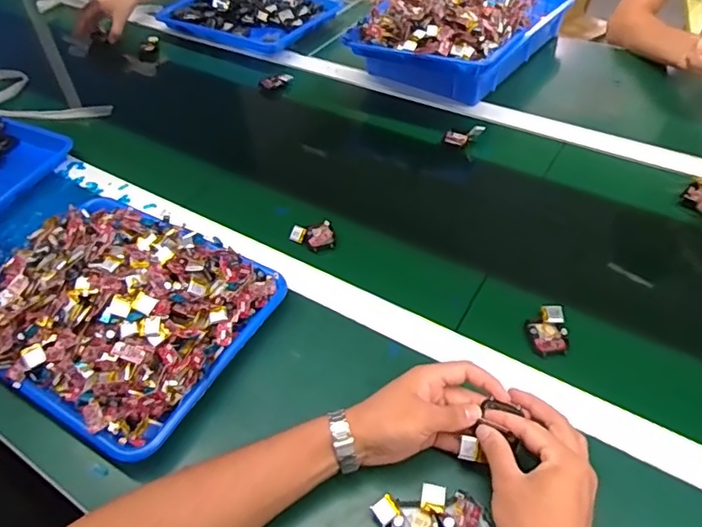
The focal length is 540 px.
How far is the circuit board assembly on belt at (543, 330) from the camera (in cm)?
57.0
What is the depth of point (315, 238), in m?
0.682
